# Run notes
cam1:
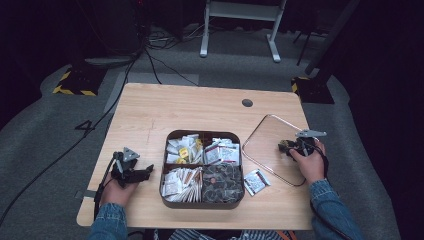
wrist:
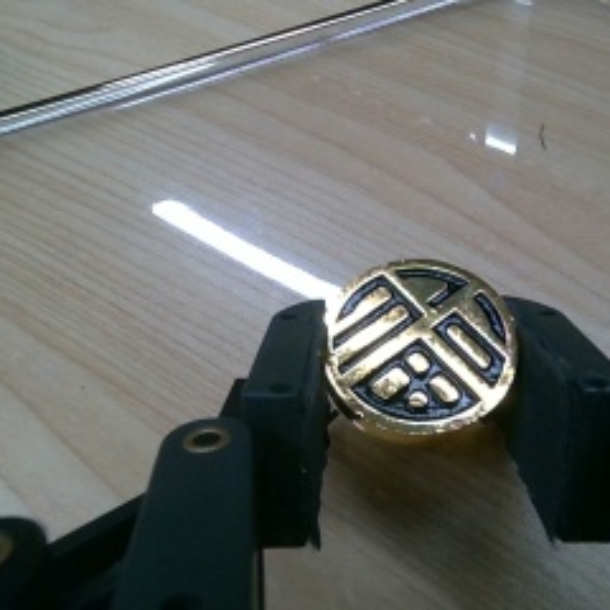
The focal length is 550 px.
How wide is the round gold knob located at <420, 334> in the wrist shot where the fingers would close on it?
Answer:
About 2.9 cm across.
